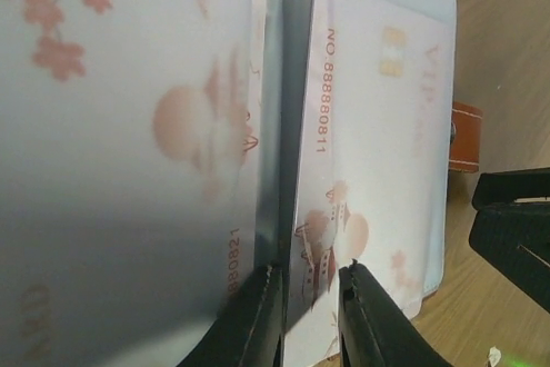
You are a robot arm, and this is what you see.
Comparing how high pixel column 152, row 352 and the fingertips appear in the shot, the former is lower.
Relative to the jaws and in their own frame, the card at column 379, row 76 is 2 cm right, 4 cm up and 3 cm forward.
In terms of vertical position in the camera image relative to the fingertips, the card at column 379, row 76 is further up.
